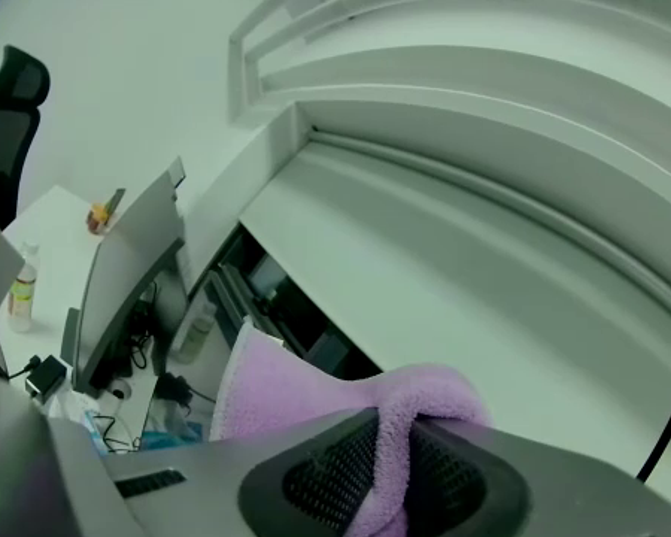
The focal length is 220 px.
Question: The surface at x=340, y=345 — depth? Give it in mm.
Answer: 632

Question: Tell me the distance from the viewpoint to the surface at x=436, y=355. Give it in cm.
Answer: 46.0

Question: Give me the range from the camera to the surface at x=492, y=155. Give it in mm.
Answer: 496

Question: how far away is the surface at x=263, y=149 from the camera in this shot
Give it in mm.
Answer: 1146

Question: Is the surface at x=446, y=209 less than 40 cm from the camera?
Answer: No

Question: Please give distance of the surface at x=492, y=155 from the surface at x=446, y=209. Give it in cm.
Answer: 20.5

